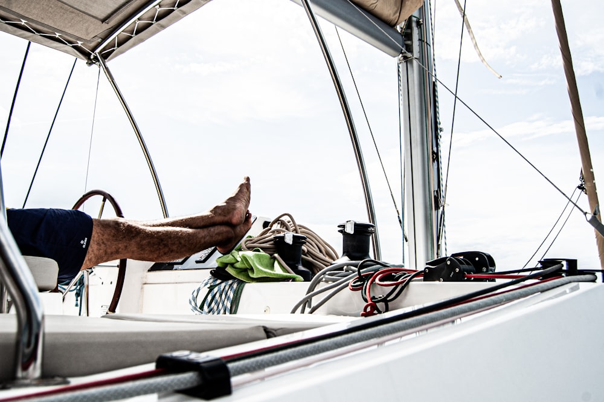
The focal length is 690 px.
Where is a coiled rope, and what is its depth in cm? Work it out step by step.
Position in the image: (310, 248)
Opposite edges: (243, 240), (339, 257)
Span in the image = sqrt((339 - 243)^2 + (257 - 240)^2) = 97 px
True span: about 57.2 cm
Depth = focal length * true span / span in the image = 690 * 57.2 / 97 = 406.9 cm
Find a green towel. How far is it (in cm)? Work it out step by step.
Position in the image: (255, 267)
Opposite edges: (216, 259), (303, 278)
Span in the image = sqrt((303 - 216)^2 + (278 - 259)^2) = 89 px
True span: about 47.5 cm
Depth = focal length * true span / span in the image = 690 * 47.5 / 89 = 368.3 cm
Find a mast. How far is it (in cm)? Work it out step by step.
Position in the image: (420, 139)
Opposite edges: (417, 10), (422, 268)
Span in the image = sqrt((422 - 417)^2 + (268 - 10)^2) = 258 px
True span: about 181.1 cm
Depth = focal length * true span / span in the image = 690 * 181.1 / 258 = 484.3 cm
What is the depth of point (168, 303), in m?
4.725
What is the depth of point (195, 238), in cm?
397.1
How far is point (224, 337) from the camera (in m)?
2.072
